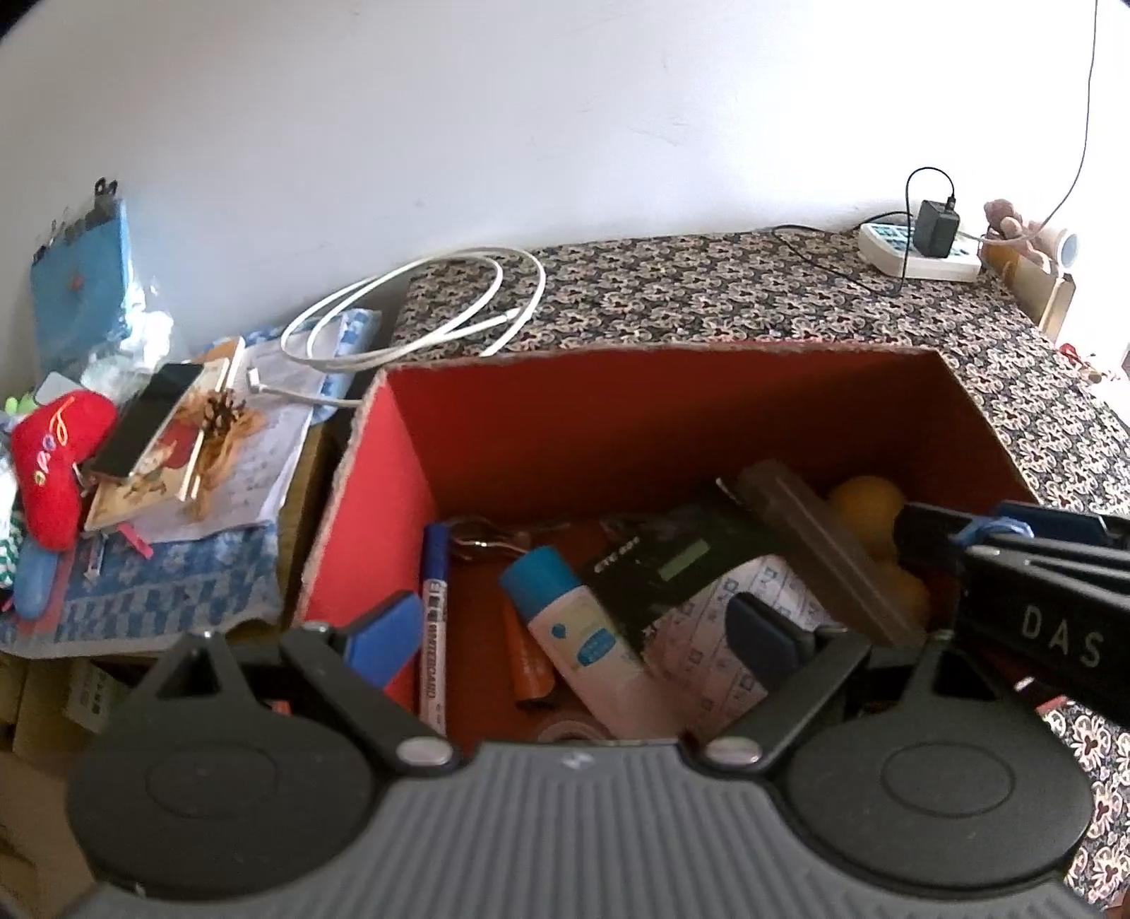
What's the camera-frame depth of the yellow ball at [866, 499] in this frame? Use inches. 10.0 in
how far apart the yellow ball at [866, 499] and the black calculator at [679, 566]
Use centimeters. 11.0 cm
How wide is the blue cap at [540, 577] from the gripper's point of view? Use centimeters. 3.4 cm
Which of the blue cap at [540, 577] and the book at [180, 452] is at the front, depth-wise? the blue cap
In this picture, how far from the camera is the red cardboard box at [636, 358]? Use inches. 9.1 in
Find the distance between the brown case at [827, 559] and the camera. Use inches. 9.1 in
